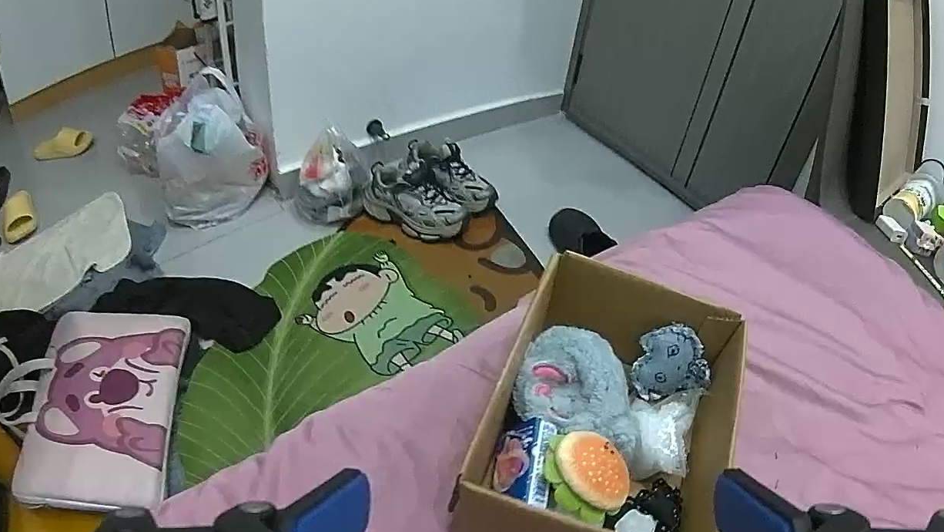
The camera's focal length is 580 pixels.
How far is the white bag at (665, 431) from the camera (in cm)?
40.8
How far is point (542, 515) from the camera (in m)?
0.29
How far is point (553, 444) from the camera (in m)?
0.35
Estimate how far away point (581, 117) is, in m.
1.63
